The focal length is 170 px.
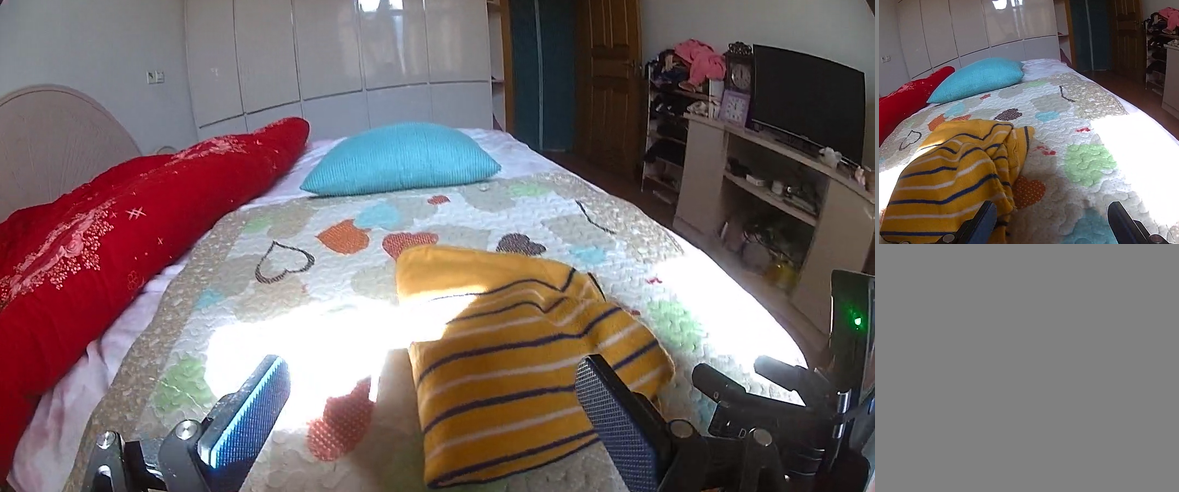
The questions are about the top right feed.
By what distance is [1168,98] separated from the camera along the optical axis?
4.097 feet

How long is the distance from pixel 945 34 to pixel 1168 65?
2552 mm

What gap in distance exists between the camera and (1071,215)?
16.1 centimetres

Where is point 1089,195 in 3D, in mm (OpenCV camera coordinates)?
(70, 85, 179)

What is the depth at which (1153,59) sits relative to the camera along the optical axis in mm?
1637

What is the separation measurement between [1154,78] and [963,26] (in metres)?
2.488

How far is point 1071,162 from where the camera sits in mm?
239

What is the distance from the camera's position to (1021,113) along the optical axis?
437 mm

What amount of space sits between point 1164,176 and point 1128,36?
2806mm

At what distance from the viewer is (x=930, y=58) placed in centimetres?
202.4

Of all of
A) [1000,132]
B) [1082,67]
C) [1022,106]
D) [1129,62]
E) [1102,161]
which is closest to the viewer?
[1102,161]

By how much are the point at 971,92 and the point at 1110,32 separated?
3.089 metres

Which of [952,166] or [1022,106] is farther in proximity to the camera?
[1022,106]

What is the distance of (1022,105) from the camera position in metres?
0.486

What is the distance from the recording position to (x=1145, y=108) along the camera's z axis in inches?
57.77

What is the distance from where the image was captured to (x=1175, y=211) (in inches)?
4.78

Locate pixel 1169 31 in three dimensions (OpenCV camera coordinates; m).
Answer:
(1.404, -1.091, 1.196)

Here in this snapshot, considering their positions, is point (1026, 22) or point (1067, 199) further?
point (1026, 22)

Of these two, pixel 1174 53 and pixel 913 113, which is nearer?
pixel 913 113

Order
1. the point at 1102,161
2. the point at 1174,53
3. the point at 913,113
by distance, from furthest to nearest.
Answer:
the point at 1174,53 → the point at 913,113 → the point at 1102,161

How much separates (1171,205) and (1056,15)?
2.848 m

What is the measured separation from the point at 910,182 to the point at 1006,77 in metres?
0.552

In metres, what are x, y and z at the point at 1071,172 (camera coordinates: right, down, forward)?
(0.057, 0.068, 0.220)
